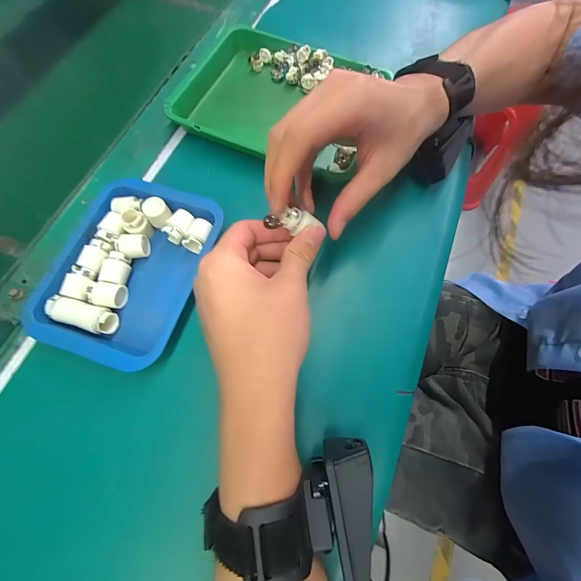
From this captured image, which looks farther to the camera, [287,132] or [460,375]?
[460,375]

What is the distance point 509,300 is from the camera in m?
0.391

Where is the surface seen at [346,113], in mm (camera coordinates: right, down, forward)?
(35, -109, 175)

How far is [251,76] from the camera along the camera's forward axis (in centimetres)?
33.7

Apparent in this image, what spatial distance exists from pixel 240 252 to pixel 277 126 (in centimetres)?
8.6

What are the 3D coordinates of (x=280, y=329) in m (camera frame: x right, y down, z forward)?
(-0.006, 0.024, 0.170)

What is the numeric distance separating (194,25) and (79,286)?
394 mm

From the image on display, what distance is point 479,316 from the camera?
40.3cm

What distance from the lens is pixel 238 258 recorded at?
187 millimetres

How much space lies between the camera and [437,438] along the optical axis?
1.102 feet

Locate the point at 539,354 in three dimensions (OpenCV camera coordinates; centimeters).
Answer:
(25.7, 6.6, 29.5)

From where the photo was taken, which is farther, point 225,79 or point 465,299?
point 465,299

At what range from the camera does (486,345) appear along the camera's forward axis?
0.392m

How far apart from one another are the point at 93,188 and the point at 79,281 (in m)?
0.114

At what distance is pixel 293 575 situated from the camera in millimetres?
136

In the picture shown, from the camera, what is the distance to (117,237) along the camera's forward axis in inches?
9.91

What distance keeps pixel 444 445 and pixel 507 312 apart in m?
0.191

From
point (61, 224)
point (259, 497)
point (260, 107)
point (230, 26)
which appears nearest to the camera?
point (259, 497)

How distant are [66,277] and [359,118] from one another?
0.831 feet

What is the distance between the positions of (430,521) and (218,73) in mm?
598

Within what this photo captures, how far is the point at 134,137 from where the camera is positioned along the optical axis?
1.028 ft

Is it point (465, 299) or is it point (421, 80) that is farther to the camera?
point (465, 299)

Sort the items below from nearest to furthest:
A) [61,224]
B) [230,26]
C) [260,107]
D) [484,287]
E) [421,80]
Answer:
[421,80] < [61,224] < [260,107] < [230,26] < [484,287]
